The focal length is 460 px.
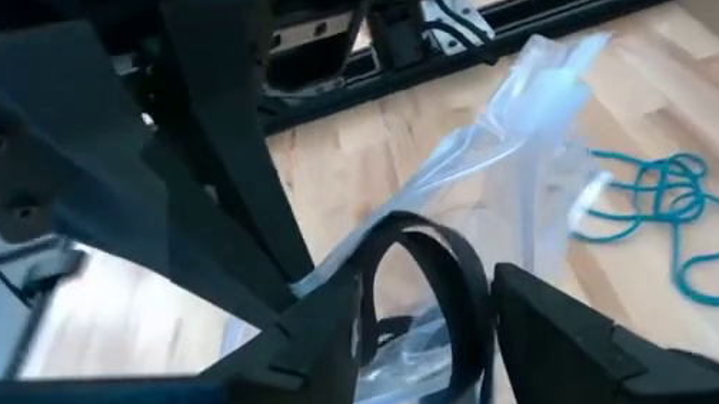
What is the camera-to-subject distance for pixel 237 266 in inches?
4.02

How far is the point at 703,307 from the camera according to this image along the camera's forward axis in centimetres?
23.4

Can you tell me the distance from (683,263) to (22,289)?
526 millimetres

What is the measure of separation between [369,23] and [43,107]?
0.37 metres

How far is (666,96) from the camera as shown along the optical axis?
0.34 metres

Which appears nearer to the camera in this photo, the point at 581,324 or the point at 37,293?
the point at 581,324

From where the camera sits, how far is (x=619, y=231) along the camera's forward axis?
0.28 meters

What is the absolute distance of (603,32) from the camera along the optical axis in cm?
42.6

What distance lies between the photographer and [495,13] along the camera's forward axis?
469 millimetres

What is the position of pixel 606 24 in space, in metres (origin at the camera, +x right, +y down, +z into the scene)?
(0.240, -0.172, 0.432)

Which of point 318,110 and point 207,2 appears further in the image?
point 318,110

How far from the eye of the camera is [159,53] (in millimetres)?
112

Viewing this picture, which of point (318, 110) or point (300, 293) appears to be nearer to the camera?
point (300, 293)

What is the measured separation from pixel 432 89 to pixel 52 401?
0.44 m

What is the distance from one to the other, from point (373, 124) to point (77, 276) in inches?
11.69

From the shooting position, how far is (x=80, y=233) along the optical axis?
11.1 cm

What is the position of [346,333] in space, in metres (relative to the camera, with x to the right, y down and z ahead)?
(-0.002, 0.022, 0.078)
